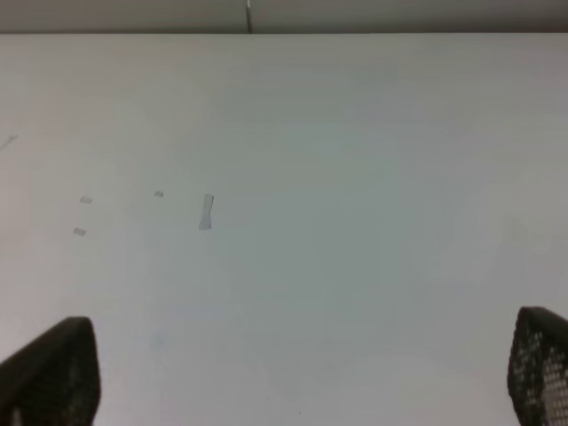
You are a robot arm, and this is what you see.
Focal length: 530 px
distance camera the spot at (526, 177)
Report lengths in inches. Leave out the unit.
19.2
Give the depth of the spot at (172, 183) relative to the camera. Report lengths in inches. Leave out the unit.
19.7
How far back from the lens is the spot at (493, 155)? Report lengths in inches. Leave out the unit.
19.9
